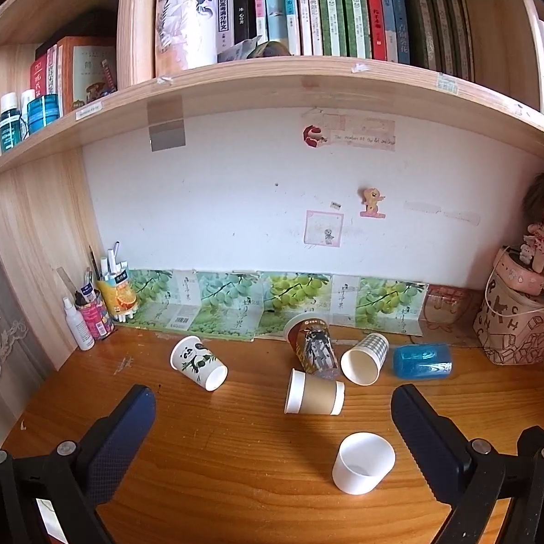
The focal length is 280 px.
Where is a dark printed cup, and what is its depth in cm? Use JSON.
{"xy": [312, 346], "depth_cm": 47.3}
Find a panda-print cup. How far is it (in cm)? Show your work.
Location: (199, 363)
Opposite edges: (176, 343), (219, 386)
Size in pixels = sqrt((219 - 176)**2 + (386 - 343)**2) = 61 px
Real size ~ 10.7 cm
Distance = focal length * real size / size in pixels = 280 * 10.7 / 61 = 49.1 cm
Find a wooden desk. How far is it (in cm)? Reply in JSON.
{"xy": [232, 481], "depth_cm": 34.0}
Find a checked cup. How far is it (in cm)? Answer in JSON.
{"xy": [364, 358], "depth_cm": 46.4}
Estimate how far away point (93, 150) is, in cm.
49.7
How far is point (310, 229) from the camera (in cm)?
54.7
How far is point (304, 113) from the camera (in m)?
0.42
